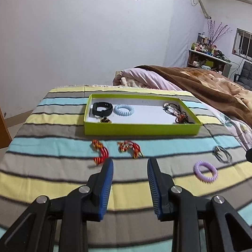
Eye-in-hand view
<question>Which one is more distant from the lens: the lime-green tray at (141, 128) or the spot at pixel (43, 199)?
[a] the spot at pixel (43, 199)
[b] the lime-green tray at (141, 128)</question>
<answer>b</answer>
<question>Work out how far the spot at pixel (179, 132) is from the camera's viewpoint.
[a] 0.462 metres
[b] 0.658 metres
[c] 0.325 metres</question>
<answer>c</answer>
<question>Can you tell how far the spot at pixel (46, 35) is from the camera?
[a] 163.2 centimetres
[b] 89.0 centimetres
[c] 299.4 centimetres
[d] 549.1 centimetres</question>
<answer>b</answer>
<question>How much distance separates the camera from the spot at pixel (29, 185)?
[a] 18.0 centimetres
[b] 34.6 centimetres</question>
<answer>a</answer>
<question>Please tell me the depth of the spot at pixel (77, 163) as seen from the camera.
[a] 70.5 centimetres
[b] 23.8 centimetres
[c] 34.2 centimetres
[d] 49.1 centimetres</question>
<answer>b</answer>
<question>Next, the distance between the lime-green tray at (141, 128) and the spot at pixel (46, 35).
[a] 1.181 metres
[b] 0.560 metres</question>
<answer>a</answer>
